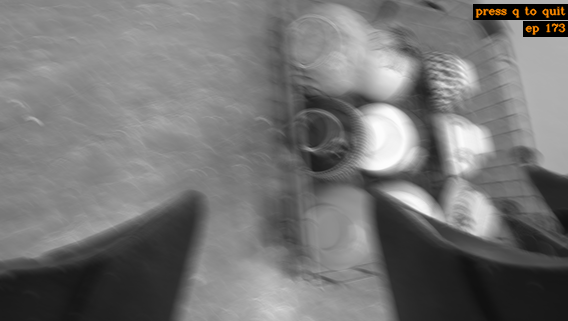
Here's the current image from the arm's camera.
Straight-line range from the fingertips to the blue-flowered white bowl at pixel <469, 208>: 0.390m.
